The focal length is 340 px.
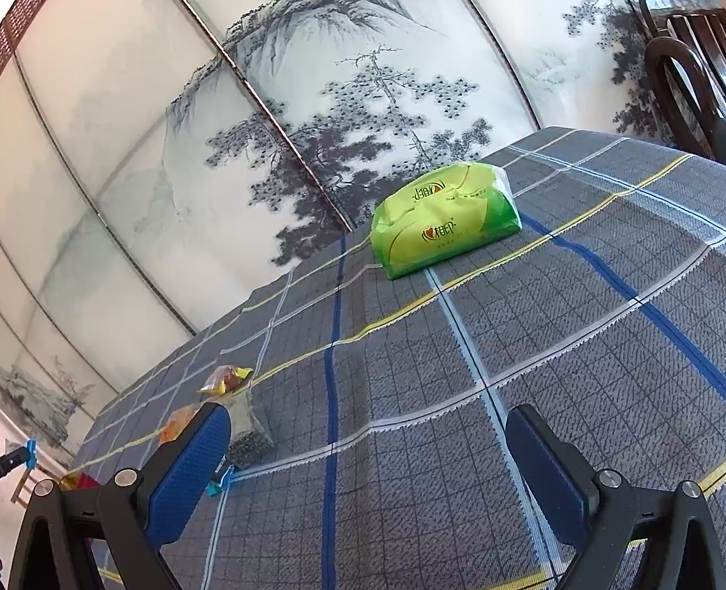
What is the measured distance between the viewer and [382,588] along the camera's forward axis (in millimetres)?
106

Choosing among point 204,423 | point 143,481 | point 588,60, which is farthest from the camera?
point 588,60

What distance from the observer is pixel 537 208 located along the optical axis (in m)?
0.285

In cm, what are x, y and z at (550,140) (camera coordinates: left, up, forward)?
(-27.5, 23.1, 40.4)

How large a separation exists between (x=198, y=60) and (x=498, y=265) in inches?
26.62

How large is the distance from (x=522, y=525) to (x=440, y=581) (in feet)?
0.134

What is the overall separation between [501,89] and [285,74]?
448 mm

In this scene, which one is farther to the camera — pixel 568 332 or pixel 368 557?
pixel 568 332

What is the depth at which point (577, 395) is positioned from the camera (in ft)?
0.435

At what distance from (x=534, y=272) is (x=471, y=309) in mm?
54

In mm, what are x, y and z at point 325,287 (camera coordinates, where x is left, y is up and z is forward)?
(46, 9, 416)

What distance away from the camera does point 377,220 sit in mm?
323

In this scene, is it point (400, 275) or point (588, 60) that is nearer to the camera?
point (400, 275)

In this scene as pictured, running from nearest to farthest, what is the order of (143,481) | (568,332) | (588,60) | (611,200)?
(143,481) < (568,332) < (611,200) < (588,60)

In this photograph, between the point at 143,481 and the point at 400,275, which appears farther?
the point at 400,275

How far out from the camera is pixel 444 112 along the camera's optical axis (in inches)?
23.73

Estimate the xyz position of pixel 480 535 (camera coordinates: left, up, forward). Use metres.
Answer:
(-0.048, -0.099, 0.107)

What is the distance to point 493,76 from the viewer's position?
1.877 ft

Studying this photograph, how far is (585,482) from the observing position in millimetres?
57

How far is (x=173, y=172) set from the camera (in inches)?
24.18

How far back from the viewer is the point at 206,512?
0.667 ft

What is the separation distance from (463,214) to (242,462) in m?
0.268

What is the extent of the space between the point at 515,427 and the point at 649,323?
11.3 centimetres
